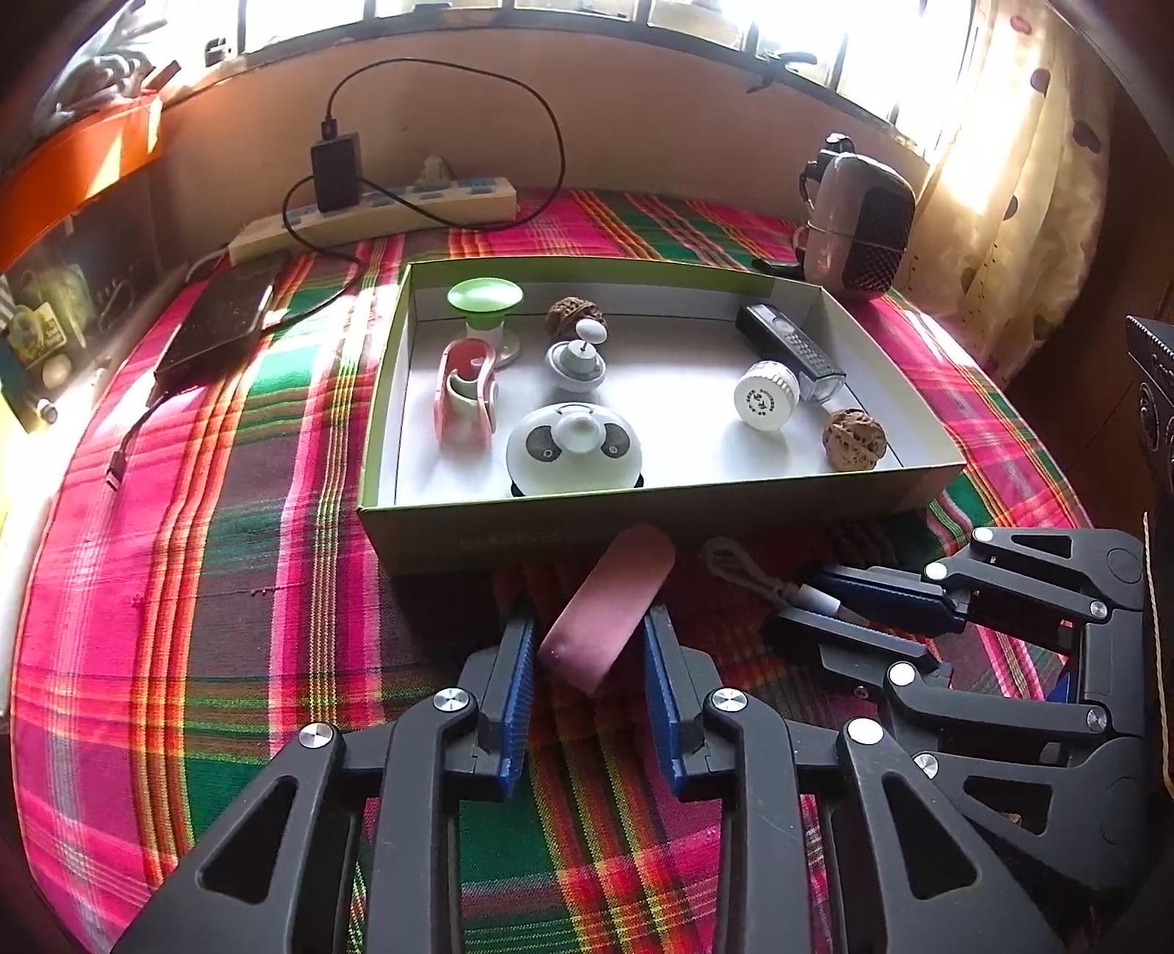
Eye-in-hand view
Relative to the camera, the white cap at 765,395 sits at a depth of 7 inches.
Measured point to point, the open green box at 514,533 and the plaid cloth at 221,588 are 4 inches apart.
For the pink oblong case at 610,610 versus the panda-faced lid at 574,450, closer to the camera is the pink oblong case.
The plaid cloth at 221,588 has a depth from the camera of 5 inches.
